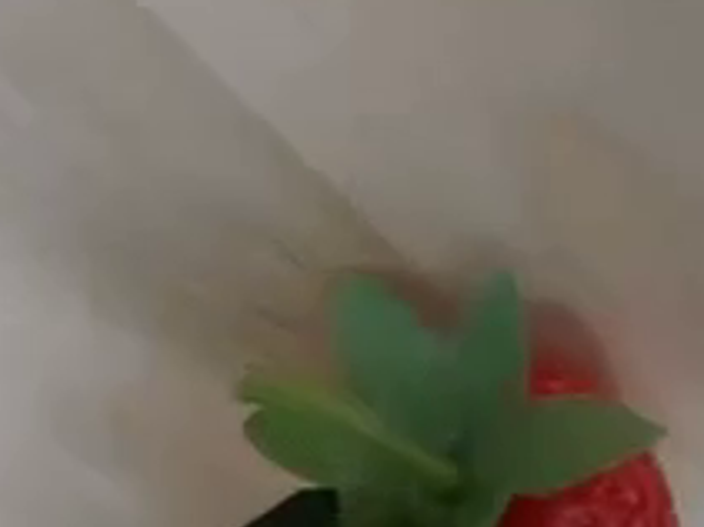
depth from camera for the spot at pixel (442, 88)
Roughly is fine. 9 cm
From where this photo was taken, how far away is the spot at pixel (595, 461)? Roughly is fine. 11 cm
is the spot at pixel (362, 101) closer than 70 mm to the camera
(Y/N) N
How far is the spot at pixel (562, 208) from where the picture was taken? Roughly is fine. 10 cm
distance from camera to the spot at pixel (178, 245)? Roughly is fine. 11 cm
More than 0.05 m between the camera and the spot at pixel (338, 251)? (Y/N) Y
